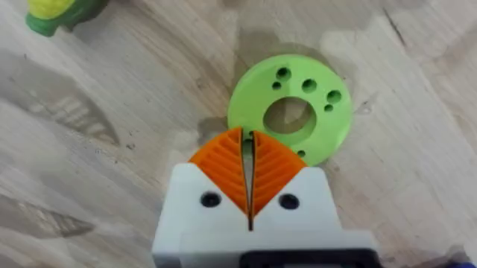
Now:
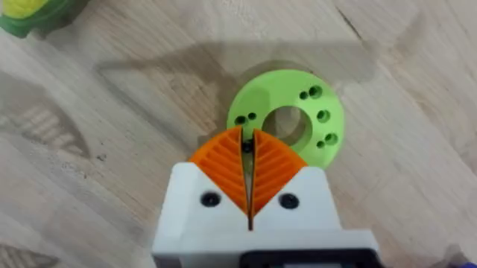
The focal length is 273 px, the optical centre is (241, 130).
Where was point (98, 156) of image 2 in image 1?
[127, 145]
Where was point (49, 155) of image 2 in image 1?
[82, 140]
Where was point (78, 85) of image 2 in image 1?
[106, 79]
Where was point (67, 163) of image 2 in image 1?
[99, 149]
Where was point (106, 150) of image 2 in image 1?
[134, 140]
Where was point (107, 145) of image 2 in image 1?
[135, 136]
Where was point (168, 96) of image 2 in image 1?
[194, 94]
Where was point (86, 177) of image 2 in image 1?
[117, 162]
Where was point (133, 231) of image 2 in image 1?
[159, 208]
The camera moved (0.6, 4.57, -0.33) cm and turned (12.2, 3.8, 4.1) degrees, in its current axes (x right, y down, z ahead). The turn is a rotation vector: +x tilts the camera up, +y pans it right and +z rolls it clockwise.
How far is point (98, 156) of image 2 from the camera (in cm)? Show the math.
In image 1: (127, 145)
Lens distortion: small
With the camera's turn undone = (127, 145) rotated by (-12.2, -3.8, -4.1) degrees = (104, 216)
Disparity in y = 216 − 156 = 60 px
Pixels from centre = 216 − 130 = 86 px
Depth = (focal length × move down − pixels from centre × move ahead) ÷ disparity = (273 × 4.57 − 86 × (-0.33)) ÷ 60 = (1247.61 − (-28.38)) ÷ 60 = 1275.99 ÷ 60 = 21.3 cm
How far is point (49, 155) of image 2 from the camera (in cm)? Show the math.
In image 1: (82, 140)
Lens distortion: small
With the camera's turn undone = (82, 140) rotated by (-12.2, -3.8, -4.1) degrees = (54, 214)
Disparity in y = 214 − 155 = 59 px
Pixels from centre = 214 − 130 = 84 px
Depth = (focal length × move down − pixels from centre × move ahead) ÷ disparity = (273 × 4.57 − 84 × (-0.33)) ÷ 59 = (1247.61 − (-27.72)) ÷ 59 = 1275.33 ÷ 59 = 21.6 cm
